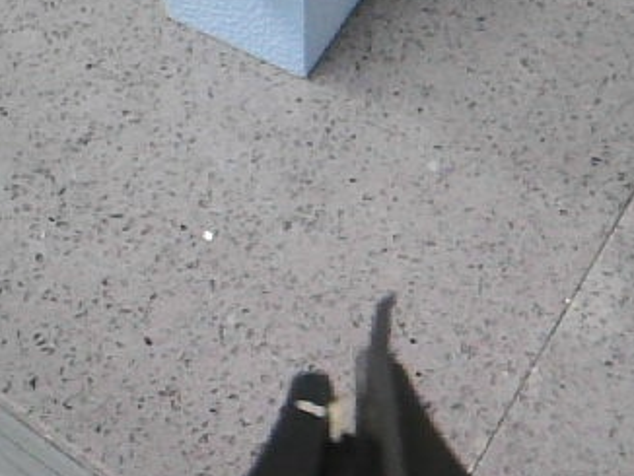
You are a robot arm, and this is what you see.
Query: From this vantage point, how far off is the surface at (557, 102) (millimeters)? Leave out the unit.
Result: 340
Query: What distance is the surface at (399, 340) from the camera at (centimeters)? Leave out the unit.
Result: 29.8
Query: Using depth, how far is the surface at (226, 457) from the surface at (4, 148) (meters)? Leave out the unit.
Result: 0.131
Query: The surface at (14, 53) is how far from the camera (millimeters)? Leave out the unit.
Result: 345
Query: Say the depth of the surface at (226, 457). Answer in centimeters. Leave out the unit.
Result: 28.2
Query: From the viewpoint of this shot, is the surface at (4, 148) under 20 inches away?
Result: yes
